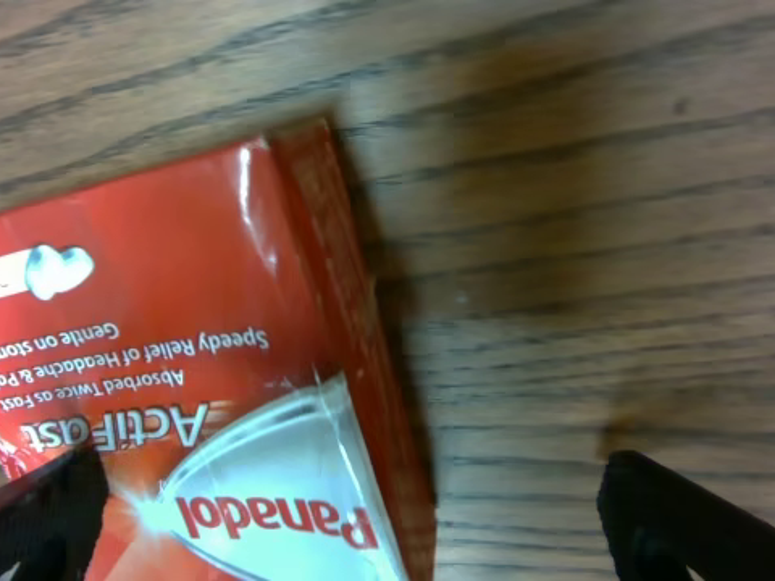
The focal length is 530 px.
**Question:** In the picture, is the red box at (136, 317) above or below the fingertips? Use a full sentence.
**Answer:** The red box at (136, 317) appears above the fingertips in the picture.

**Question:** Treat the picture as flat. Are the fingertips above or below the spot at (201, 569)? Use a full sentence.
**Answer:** The fingertips appear above the spot at (201, 569) in the picture.

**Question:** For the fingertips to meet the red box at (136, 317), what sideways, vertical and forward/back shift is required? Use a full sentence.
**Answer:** The end effector reaches the red box with its fingertips after moving 34 mm left, 31 mm up and 4 mm forward.

